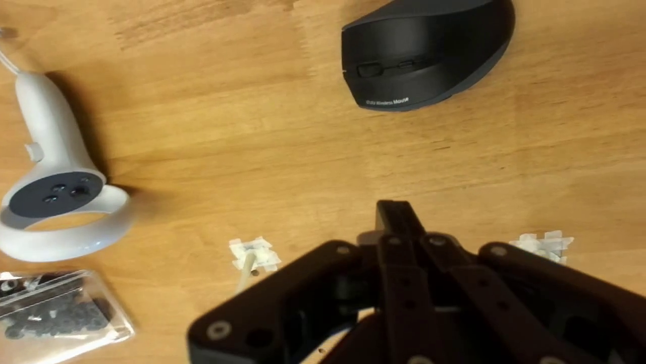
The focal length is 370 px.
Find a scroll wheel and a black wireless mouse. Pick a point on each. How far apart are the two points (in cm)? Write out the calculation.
Scroll wheel: pixel (371, 70), depth ≈ 23.0 cm
Black wireless mouse: pixel (425, 46), depth ≈ 21.2 cm
Offset across the image ≈ 3.0 cm
Depth offset = 23.0 - 21.2 = 1.8 cm
Straight-line distance = √(offset across the image² + depth offset²) = √(3.0² + 1.8²) = 3.5 cm
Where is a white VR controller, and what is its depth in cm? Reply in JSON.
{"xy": [63, 188], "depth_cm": 30.5}
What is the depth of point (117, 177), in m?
0.335
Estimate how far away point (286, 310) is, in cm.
9.5
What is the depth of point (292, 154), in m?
0.299
